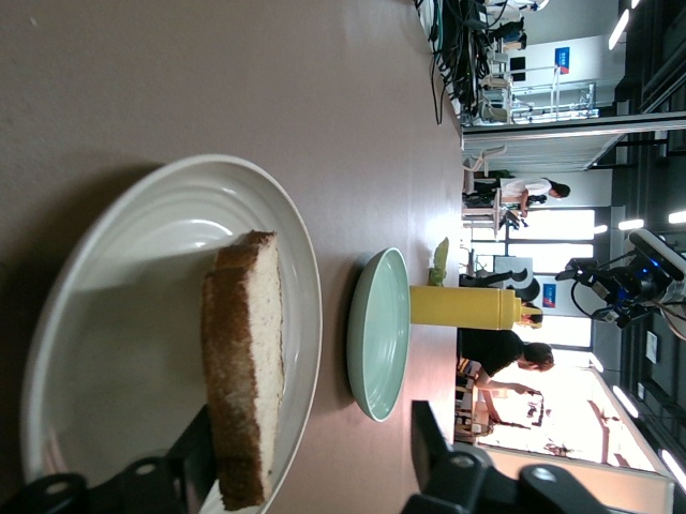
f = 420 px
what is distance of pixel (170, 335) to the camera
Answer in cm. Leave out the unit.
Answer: 18.3
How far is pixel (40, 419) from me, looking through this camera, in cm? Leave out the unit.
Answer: 12.5
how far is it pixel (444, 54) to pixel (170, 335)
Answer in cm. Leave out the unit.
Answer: 97.9
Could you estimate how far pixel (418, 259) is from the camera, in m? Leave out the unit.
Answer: 0.768
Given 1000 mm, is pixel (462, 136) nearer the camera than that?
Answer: No.
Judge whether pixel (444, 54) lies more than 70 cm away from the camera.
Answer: Yes.
